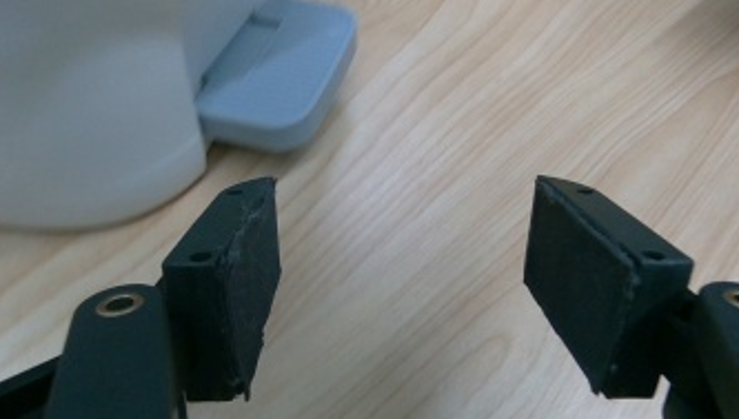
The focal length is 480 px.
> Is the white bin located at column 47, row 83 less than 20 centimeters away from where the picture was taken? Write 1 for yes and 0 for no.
1
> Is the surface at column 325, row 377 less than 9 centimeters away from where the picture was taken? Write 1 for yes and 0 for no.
0
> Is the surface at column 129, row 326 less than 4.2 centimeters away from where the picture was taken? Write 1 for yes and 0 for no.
0
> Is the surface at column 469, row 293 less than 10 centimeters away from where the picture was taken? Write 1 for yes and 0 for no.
0
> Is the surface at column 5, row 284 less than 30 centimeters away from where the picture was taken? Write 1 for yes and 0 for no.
1
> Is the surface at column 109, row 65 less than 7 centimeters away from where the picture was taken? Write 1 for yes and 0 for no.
0
